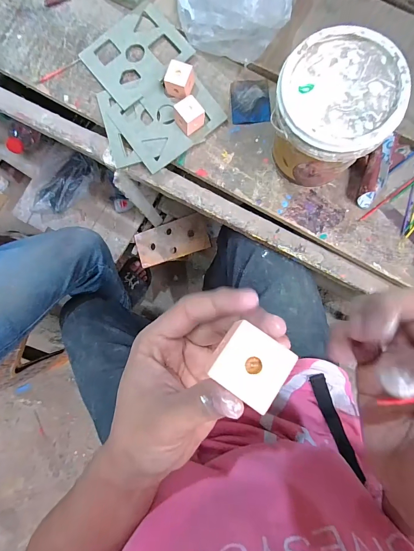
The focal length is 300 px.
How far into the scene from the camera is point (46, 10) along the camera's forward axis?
47.0cm

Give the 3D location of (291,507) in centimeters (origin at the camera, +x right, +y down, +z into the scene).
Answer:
(6.4, 17.7, 22.7)

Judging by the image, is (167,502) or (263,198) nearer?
(167,502)

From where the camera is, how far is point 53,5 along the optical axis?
0.468 meters

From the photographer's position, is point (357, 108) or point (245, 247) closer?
point (357, 108)

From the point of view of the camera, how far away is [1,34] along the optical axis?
475 millimetres

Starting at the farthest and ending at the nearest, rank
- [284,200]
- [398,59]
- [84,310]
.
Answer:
[84,310], [284,200], [398,59]

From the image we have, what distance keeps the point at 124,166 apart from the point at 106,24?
0.227 m

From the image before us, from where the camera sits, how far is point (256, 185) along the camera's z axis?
0.431 metres

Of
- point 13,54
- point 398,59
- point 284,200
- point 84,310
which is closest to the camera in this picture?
point 398,59

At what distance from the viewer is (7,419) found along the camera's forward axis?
1107 millimetres

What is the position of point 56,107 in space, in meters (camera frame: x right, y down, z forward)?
(-0.242, -0.269, 0.479)

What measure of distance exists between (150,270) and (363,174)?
773 mm

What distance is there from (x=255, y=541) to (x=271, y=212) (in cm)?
35.9

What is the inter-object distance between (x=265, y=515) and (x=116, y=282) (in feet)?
1.917

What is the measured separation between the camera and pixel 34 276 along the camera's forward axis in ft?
1.716

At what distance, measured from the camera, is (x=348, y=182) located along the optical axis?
0.422m

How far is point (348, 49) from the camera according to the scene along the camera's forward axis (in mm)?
307

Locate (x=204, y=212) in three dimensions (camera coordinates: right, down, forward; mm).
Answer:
(-3, -97, 459)

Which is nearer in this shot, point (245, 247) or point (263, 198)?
point (263, 198)

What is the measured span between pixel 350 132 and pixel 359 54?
0.275 feet

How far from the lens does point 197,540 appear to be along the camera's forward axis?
8.51 inches

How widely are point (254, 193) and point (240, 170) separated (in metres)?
0.041
